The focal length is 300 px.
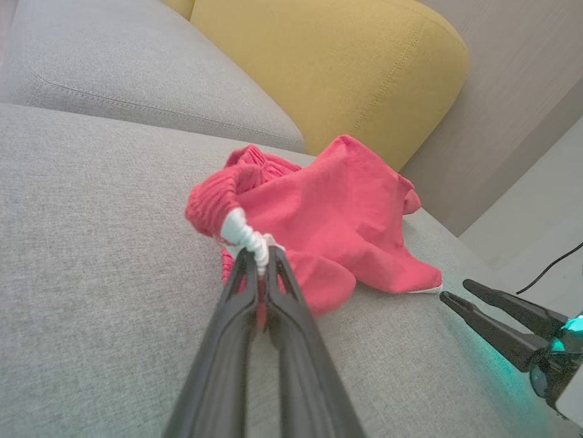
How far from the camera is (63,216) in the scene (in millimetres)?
155

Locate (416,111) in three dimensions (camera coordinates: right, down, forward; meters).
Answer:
(0.292, -0.252, 0.736)

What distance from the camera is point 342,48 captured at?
709mm

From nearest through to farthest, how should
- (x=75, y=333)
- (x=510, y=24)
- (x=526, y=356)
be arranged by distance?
1. (x=75, y=333)
2. (x=526, y=356)
3. (x=510, y=24)

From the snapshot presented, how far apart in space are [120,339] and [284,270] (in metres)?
0.087

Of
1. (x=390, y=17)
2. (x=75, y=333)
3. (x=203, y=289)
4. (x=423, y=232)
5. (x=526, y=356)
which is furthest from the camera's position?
(x=390, y=17)

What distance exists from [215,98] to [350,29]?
371mm

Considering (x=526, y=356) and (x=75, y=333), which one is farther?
(x=526, y=356)

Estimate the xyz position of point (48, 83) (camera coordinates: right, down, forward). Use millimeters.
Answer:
(-327, -185, 367)

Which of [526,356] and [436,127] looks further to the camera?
[436,127]

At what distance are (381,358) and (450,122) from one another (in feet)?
2.658

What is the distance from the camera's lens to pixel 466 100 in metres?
0.815

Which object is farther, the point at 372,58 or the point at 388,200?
the point at 372,58

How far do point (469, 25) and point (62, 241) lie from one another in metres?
1.022

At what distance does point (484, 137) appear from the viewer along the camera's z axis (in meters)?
0.789

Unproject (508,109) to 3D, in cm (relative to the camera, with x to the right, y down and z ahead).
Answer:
(51.3, -25.8, 75.3)

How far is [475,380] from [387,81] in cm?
58.6

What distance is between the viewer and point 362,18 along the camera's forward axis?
0.684 metres

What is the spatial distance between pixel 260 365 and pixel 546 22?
0.951 meters

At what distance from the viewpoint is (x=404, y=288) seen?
0.892 feet

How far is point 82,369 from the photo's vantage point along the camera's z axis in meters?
0.107

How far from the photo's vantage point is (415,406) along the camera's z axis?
19.3 cm

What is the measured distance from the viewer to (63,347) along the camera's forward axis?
10.8 centimetres
